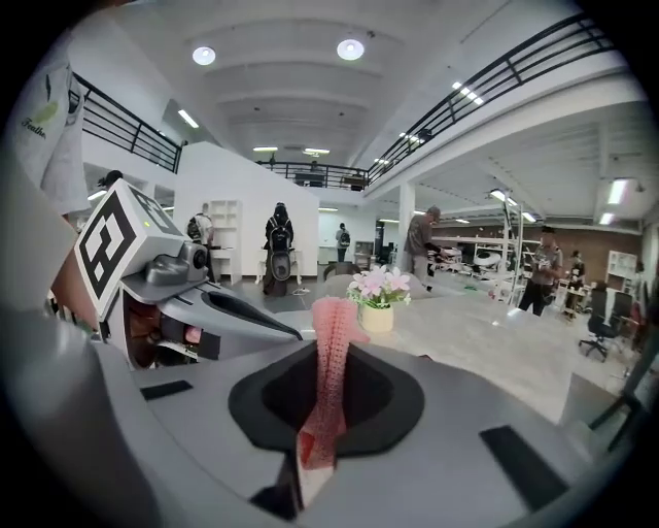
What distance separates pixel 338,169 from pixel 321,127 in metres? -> 1.58 m
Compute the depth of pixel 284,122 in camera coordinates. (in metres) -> 3.96 m
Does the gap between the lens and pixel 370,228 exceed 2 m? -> Yes
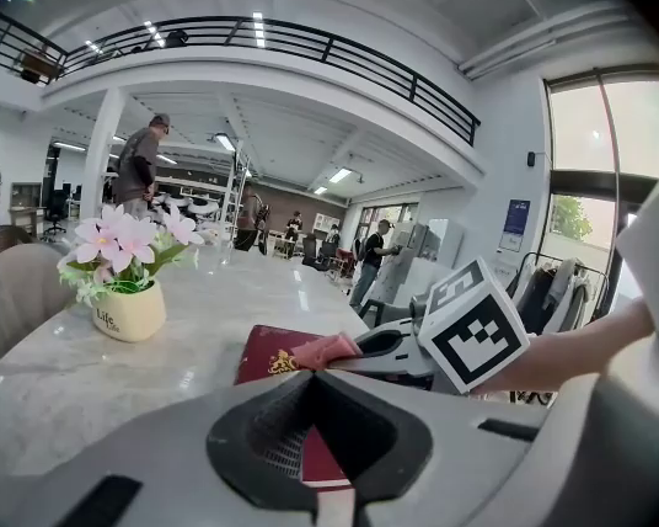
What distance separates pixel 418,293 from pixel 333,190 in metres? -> 3.65 m
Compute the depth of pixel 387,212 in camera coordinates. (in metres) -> 4.70 m
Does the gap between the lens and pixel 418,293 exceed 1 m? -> Yes
